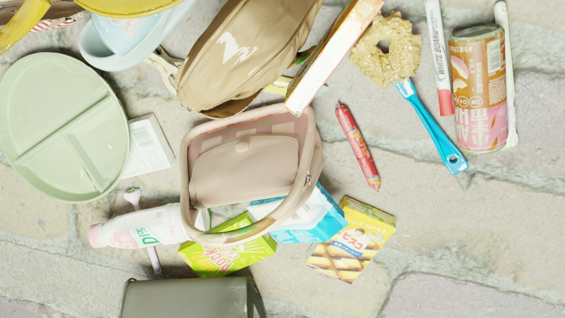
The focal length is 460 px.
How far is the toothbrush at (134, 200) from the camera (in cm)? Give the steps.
Opposite edges: (132, 187), (154, 273)
Physical size across the view: about 15.7 cm
Apparent size = sqrt((154 - 132)^2 + (273 - 187)^2) = 89 px
Depth = focal length * physical size / apparent size = 460 * 15.7 / 89 = 81.1 cm
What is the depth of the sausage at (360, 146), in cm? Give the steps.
Opposite edges: (338, 102), (378, 188)
Physical size across the view: about 13.4 cm
Apparent size = sqrt((378 - 338)^2 + (188 - 102)^2) = 95 px
Depth = focal length * physical size / apparent size = 460 * 13.4 / 95 = 64.9 cm
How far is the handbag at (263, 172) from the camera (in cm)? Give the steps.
Opposite edges: (179, 165), (323, 165)
Physical size across the view: about 18.1 cm
Apparent size = 323 - 179 = 144 px
Depth = focal length * physical size / apparent size = 460 * 18.1 / 144 = 57.8 cm
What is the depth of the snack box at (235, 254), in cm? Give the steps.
Opposite edges: (194, 271), (269, 234)
Physical size across the view: about 14.3 cm
Apparent size = sqrt((269 - 194)^2 + (271 - 234)^2) = 84 px
Depth = focal length * physical size / apparent size = 460 * 14.3 / 84 = 78.3 cm
